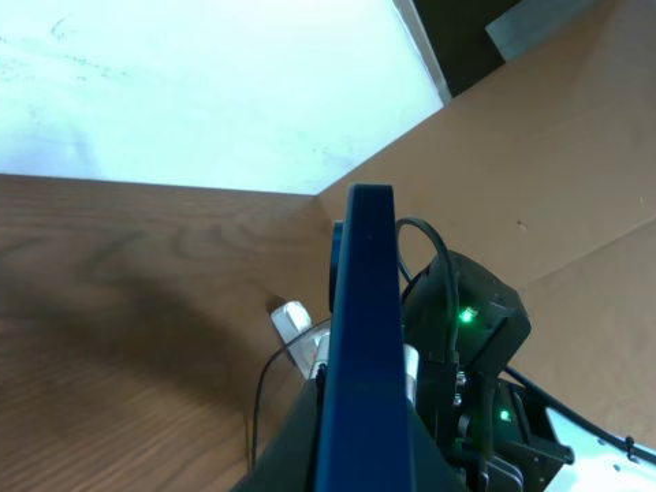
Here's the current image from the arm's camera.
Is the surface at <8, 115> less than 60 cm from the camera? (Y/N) Y.
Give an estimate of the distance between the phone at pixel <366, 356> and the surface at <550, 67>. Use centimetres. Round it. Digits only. 94
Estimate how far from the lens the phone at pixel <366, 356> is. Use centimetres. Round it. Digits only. 7
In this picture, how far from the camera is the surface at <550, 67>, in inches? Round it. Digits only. 33
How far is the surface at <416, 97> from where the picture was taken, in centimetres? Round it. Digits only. 80
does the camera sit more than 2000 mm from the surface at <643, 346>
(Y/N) N.
